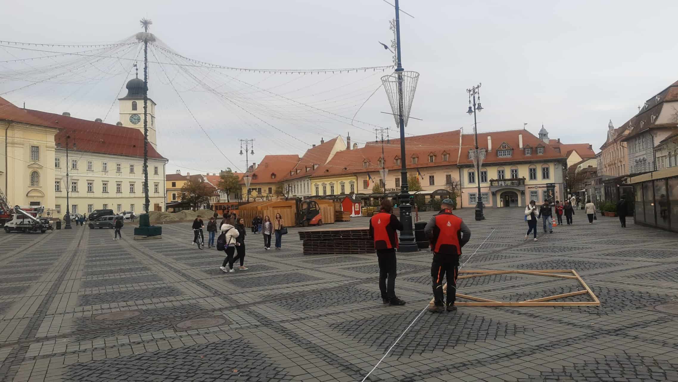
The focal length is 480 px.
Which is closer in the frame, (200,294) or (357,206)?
(200,294)

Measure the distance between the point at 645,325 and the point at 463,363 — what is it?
284 cm

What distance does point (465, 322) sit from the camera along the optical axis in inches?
260

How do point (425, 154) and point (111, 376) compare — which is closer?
point (111, 376)

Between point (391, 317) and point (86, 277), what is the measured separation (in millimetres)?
9364

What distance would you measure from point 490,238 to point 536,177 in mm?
50887

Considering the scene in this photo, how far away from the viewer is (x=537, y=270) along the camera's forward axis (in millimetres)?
10414

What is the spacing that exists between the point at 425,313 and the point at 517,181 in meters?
63.7

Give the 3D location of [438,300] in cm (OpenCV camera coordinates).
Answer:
(152, 166, 729)

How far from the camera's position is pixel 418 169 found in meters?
73.4

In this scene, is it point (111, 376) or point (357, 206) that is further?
point (357, 206)

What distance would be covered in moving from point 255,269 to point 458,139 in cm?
6320

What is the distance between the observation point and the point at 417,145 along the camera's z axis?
73938 mm

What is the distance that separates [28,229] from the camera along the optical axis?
40500mm

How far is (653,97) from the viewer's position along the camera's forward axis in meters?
57.1

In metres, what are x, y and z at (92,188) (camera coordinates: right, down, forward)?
(-37.61, -0.34, 72.88)

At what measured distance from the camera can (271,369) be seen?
4973 mm

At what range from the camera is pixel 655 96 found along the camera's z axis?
56375 millimetres

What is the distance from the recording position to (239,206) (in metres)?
51.7

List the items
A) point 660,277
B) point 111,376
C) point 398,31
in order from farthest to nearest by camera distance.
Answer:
point 398,31
point 660,277
point 111,376

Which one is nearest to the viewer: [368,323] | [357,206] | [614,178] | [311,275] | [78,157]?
[368,323]

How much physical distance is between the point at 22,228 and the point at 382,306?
140 feet

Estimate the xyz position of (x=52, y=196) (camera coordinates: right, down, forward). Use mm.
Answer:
(-36145, 657, 60281)
